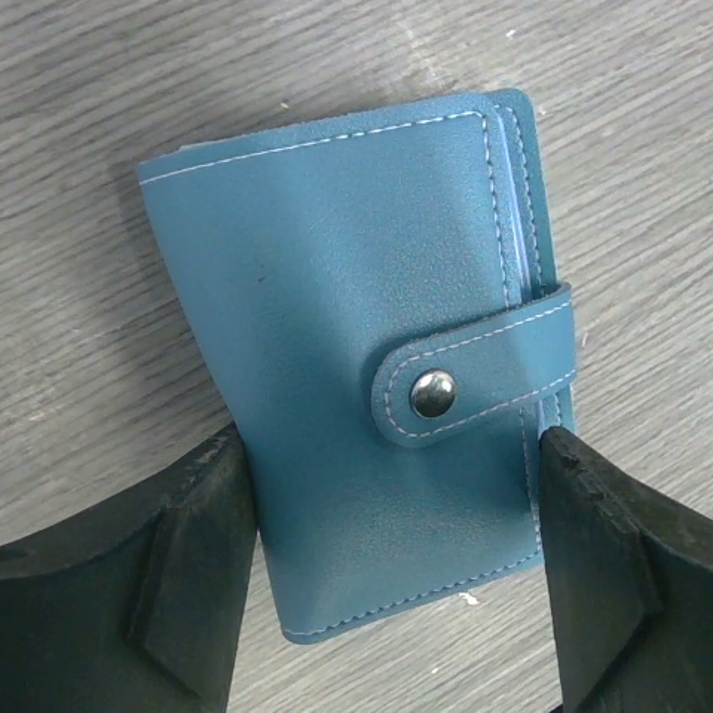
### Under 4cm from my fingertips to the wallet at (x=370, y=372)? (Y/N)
Y

